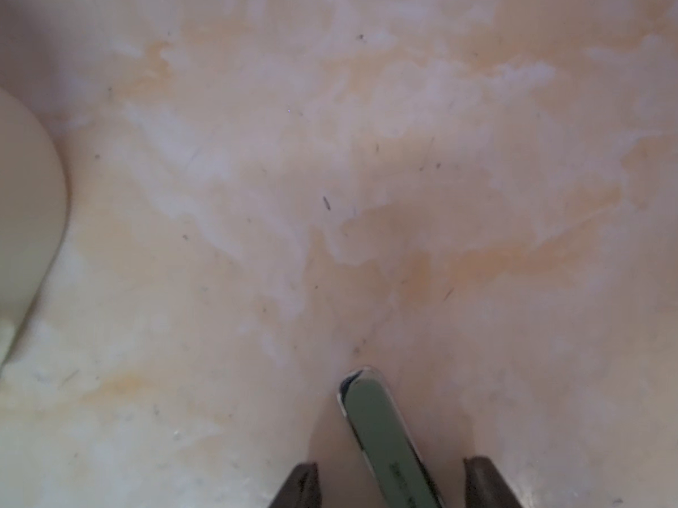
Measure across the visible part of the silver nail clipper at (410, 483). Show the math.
Actual span ≈ 1.3 cm
Endpoints: (383, 497), (429, 475)
Span in the image = √((429 − 383)² + (497 − 475)²) = 51 px
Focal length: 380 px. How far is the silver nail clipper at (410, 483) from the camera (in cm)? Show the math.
Depth = focal length × actual span / span in the image = 380 × 1.3 / 51 = 9.7 cm
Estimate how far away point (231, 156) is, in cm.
9.9
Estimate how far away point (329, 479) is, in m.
0.10
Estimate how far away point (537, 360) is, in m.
0.10
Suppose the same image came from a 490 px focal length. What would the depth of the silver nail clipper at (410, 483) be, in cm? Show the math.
Depth = focal length × actual span / span in the image = 490 × 1.3 / 51 = 12.5 cm
